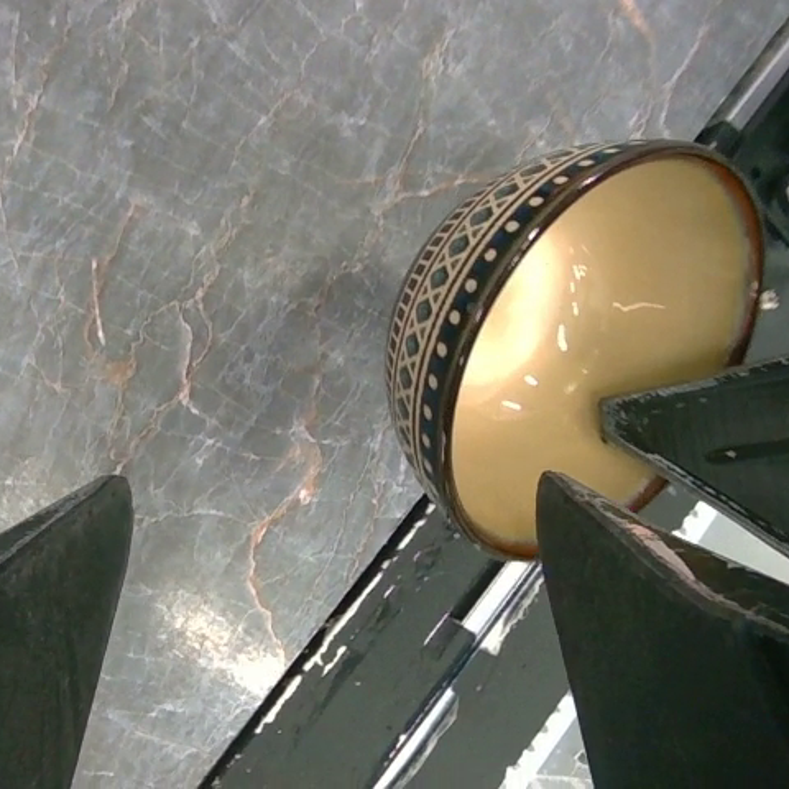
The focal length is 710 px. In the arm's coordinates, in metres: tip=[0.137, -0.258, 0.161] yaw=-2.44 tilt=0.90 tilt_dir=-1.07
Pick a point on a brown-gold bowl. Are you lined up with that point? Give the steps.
Brown-gold bowl: pixel (577, 299)
Spot straight below the gripper: (243, 439)
Error right in the picture ≈ 0.086 m
Error up in the picture ≈ 0.046 m
Picture right, in the arm's axes = (cos(yaw), sin(yaw)) = (cos(-2.44), sin(-2.44)) = (-0.764, -0.645)
Picture up, in the arm's axes = (-sin(yaw), cos(yaw)) = (0.645, -0.764)
Move = error right * picture right + error up * picture up = 0.086 * (-0.764, -0.645) + 0.046 * (0.645, -0.764) = (-0.036, -0.091) m
Target = tip + move = (0.137, -0.258) + (-0.036, -0.091) = (0.101, -0.349) m
Length of the move = sqrt((-0.036)^2 + (-0.091)^2) = 0.098 m
Lined up (within 0.02 m)? 0.098 >= 0.02, so no
